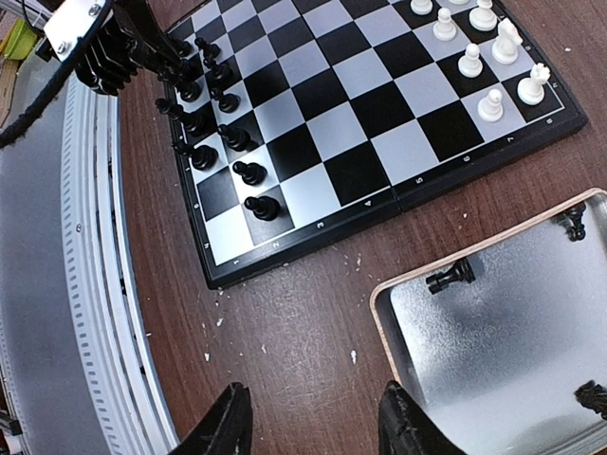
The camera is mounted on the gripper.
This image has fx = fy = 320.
**How far apart are the fingertips and the board at [357, 113] in centimeters?**
16.5 cm.

**how far ahead of the gripper tips is the metal tray at [494, 353] along its axis
Use centimeters.**
5.6 cm.

**how much left or right till im lined up with the metal tray at [494, 353]
Use centimeters.**
11.1 cm to the right.

